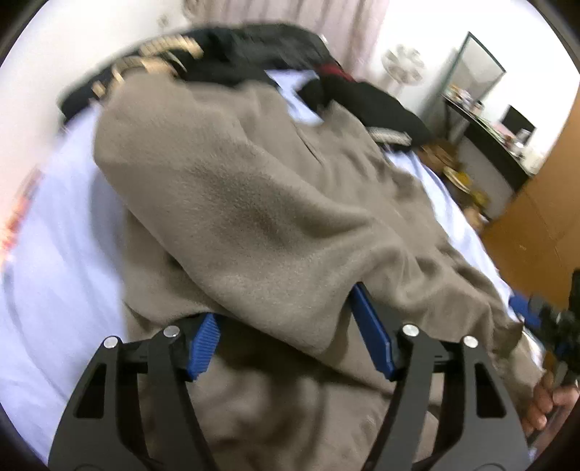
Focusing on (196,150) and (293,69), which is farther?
(293,69)

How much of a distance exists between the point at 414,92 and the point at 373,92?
1.41m

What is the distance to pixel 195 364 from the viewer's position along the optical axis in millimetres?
61

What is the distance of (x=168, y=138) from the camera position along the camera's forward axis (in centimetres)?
8.6

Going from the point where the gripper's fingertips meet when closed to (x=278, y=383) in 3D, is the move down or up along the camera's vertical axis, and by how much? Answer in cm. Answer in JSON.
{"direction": "down", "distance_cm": 5.9}

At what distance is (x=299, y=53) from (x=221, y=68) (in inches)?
21.57

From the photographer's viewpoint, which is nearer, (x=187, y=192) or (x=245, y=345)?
(x=187, y=192)

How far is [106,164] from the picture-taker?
0.08 meters

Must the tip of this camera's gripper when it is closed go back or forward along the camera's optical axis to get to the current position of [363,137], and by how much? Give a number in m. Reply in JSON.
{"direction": "forward", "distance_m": 0.223}

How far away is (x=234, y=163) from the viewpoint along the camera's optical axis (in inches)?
3.70

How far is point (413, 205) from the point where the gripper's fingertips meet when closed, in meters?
0.27

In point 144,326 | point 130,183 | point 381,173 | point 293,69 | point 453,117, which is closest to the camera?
point 130,183

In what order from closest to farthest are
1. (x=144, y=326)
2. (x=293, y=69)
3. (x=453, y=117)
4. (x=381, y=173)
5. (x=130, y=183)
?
(x=130, y=183) < (x=144, y=326) < (x=381, y=173) < (x=293, y=69) < (x=453, y=117)

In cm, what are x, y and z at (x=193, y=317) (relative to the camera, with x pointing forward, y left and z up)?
(8.5, 4.0, -3.6)

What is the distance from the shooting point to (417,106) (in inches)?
56.98

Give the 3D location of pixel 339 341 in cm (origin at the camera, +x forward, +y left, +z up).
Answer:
(10.9, -2.8, -5.8)

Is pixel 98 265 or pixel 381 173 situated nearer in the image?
pixel 98 265

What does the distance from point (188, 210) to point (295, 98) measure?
21.96 inches

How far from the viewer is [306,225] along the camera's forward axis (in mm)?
105

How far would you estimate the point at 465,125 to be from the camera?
1418 mm

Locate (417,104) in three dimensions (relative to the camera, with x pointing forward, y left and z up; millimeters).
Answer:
(1430, -1103, 1110)

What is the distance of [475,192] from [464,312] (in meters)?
1.94

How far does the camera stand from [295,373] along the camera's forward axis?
12.3 centimetres

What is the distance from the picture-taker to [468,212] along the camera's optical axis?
1155 mm

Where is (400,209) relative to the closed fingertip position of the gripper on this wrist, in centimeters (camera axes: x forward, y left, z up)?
(16.3, -16.2, 7.1)

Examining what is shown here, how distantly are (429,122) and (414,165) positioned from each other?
1.54 m

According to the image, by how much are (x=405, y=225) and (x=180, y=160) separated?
271 millimetres
